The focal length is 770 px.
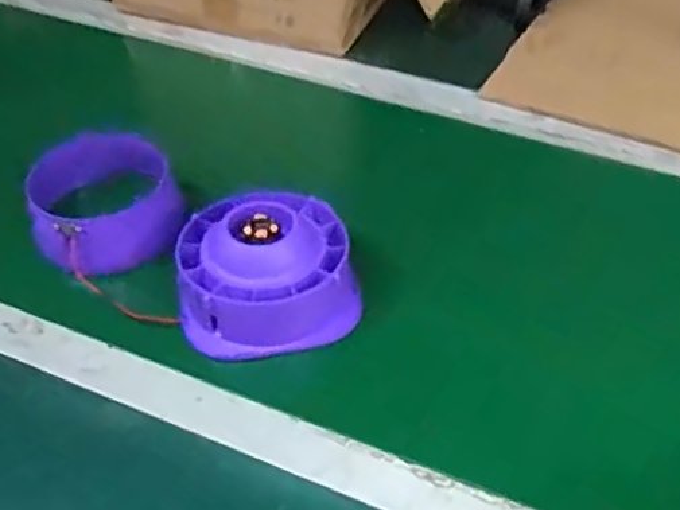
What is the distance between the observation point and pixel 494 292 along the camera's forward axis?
0.751 metres

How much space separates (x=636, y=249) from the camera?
729 mm

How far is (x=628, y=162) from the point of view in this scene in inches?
28.14

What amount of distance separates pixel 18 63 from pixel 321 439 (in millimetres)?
630

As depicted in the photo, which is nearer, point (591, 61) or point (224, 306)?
point (224, 306)

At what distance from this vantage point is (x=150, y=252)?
26.04 inches

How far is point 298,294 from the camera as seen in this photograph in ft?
1.827

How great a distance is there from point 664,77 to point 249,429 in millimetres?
589

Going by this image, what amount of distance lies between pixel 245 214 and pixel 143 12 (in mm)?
480

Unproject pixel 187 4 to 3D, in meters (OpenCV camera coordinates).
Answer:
(-0.175, -0.286, 0.949)

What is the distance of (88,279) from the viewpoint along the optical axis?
0.627 metres

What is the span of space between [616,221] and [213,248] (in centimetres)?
37.9

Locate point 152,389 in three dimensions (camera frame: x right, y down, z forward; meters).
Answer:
(-0.132, 0.096, 0.545)

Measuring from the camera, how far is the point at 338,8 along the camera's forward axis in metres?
0.837

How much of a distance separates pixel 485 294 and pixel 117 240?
345 millimetres

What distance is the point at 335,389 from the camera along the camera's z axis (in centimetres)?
78.3

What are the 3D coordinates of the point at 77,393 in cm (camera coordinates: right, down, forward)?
(-18.8, 10.1, 55.6)

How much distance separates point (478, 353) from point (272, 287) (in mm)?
285

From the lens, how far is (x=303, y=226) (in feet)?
1.891
